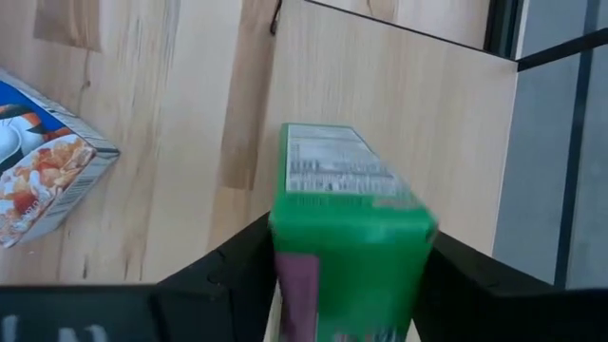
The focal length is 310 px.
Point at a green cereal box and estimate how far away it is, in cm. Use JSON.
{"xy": [347, 237], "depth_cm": 7.0}
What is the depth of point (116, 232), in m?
0.221
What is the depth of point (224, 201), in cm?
24.0
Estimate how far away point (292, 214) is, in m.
0.070
